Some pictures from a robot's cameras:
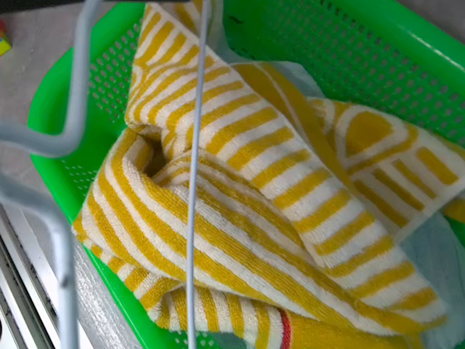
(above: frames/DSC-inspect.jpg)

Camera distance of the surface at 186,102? 235 mm
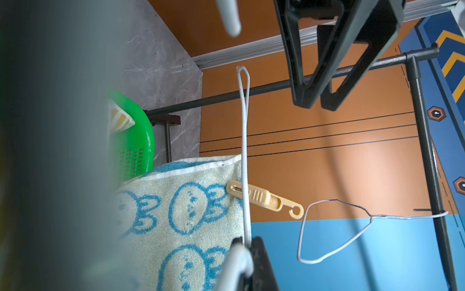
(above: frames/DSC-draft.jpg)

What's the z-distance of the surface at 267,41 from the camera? 787 mm
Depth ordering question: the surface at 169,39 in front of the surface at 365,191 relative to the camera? no
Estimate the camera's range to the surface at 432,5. 609 mm
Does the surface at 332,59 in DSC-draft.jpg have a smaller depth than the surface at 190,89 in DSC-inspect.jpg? yes
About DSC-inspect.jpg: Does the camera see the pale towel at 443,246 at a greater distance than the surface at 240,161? yes
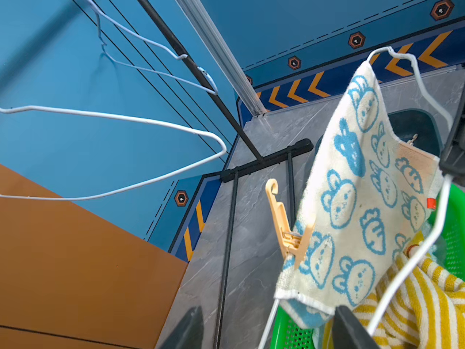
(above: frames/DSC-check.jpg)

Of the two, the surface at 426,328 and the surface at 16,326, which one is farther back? the surface at 16,326
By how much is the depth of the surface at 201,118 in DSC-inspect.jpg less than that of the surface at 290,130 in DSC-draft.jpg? 479 mm
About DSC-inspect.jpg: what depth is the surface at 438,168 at 277 mm
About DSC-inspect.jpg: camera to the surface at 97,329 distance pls 324 mm
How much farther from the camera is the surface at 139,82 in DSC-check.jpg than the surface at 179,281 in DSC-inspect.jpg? 424 mm
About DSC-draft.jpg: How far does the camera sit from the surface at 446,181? 520 mm
